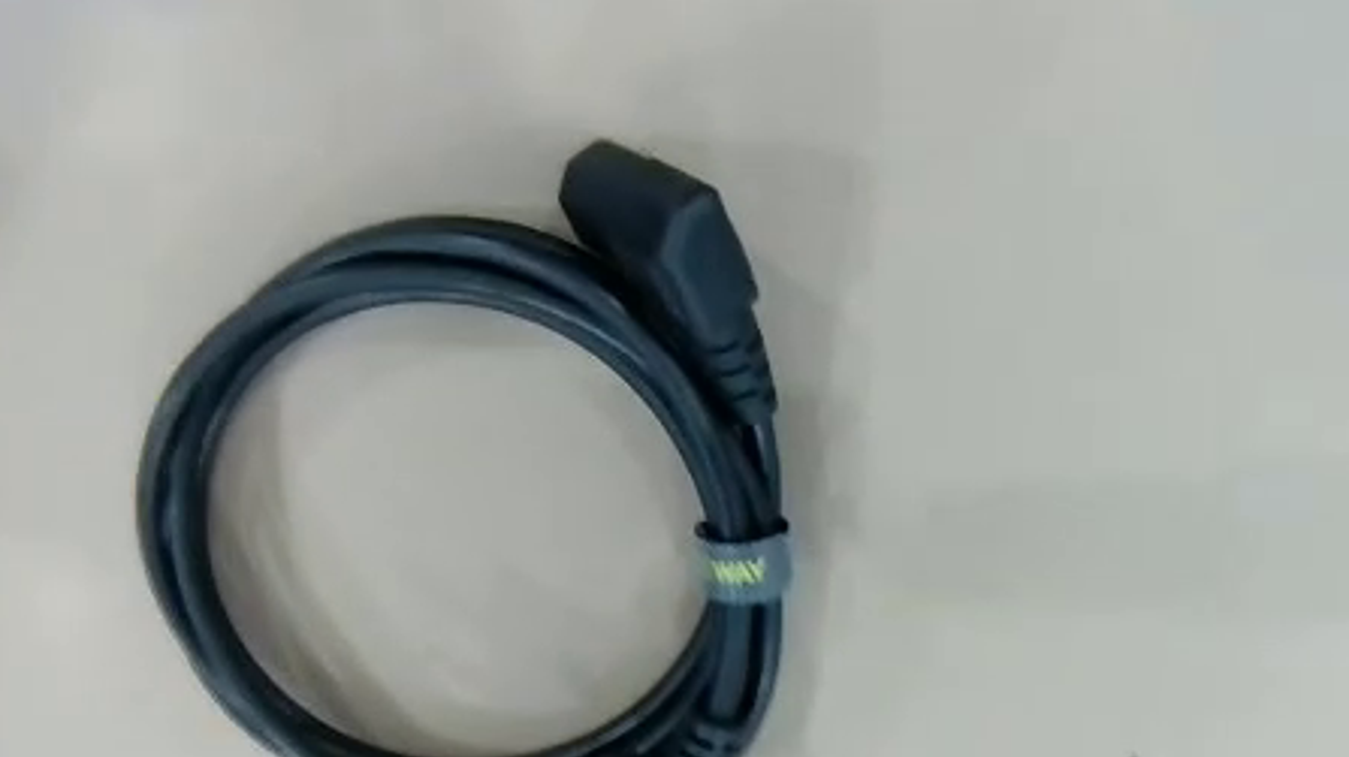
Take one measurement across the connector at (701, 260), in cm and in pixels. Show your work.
True span ≈ 1.9 cm
Opposite edges: (653, 303), (734, 232)
Span in pixels = √((734 − 653)² + (303 − 232)²) = 108 px
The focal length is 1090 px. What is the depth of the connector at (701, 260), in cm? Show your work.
Distance from the camera = focal length × true span / span in pixels = 1090 × 1.9 / 108 = 19.2 cm
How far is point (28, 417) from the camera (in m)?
0.228
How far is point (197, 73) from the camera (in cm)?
20.2
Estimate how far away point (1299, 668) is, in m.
0.236
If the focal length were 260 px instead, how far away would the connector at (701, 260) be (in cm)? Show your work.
Distance from the camera = focal length × true span / span in pixels = 260 × 1.9 / 108 = 4.6 cm
